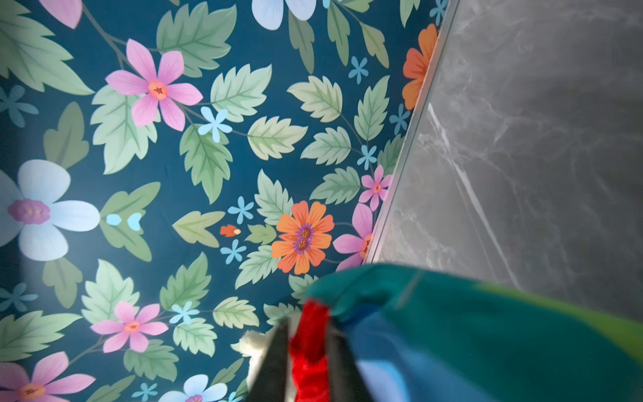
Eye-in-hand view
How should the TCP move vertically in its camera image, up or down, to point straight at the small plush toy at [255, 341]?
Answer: down
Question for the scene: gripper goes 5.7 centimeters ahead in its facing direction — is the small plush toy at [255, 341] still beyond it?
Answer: Yes.
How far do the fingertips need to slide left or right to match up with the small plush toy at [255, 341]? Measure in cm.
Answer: left by 7.7
